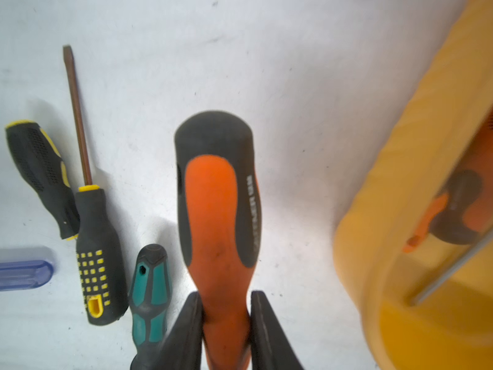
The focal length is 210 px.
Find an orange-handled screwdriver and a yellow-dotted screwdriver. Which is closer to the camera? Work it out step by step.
Orange-handled screwdriver: at (219, 211), depth ≈ 6.3 cm
Yellow-dotted screwdriver: at (100, 262), depth ≈ 14.3 cm
Compare the depths: 6.3 < 14.3
Closer: orange-handled screwdriver
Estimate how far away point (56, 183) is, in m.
0.147
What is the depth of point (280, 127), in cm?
14.7
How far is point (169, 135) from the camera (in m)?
0.153
